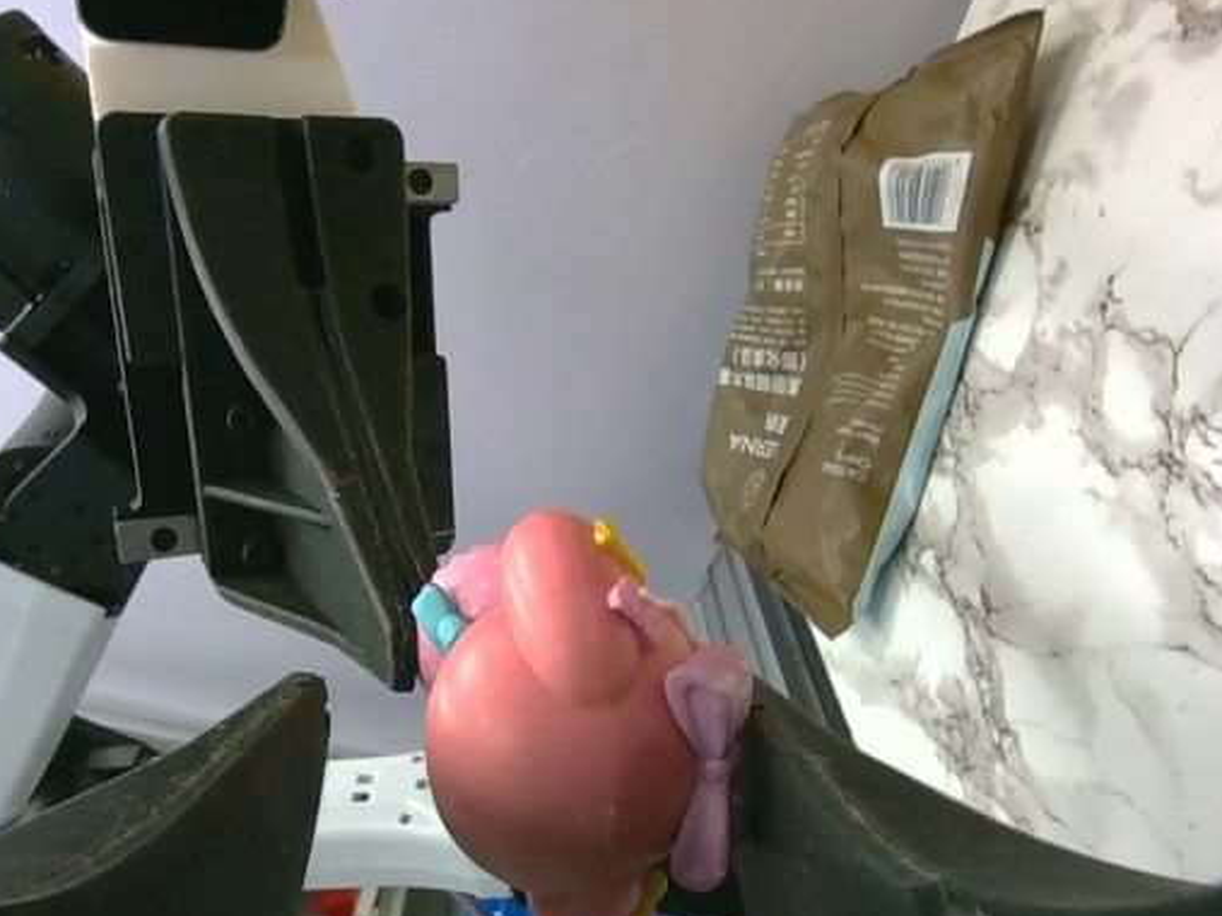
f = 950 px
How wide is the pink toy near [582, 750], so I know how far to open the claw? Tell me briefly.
Roughly 3.9 cm.
